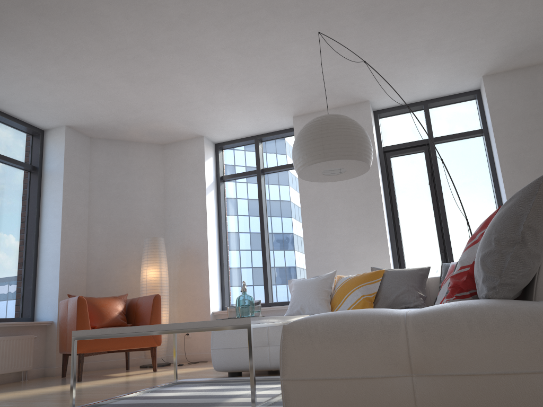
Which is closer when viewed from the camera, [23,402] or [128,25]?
[23,402]

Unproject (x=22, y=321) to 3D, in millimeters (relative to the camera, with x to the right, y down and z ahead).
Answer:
(-2810, 1332, 5308)

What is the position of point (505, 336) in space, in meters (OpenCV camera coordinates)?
(0.66, 0.37, 1.32)

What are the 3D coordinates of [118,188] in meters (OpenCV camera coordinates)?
(-2.06, -0.20, 6.33)

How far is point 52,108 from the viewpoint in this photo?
5.48 m

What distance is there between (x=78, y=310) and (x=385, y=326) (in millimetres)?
3821

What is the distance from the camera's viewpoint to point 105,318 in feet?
16.1

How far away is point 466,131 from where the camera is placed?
5.75m

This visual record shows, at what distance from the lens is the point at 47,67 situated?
463 cm

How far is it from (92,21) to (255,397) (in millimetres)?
3374

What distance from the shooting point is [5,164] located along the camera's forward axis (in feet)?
18.2

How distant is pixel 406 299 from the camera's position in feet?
13.3

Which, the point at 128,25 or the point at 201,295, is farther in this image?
the point at 201,295

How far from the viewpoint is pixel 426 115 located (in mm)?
5903

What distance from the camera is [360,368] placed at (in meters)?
1.43

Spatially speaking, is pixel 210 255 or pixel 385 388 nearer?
pixel 385 388

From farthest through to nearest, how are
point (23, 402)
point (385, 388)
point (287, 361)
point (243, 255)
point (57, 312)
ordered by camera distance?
point (243, 255), point (57, 312), point (23, 402), point (287, 361), point (385, 388)

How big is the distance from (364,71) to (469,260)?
346 cm

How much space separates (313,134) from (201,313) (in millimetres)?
3516

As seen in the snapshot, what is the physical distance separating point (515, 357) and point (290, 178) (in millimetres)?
5262

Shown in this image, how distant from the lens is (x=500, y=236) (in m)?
1.71

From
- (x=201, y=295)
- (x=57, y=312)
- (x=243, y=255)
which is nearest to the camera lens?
(x=57, y=312)

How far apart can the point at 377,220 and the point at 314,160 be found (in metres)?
2.47
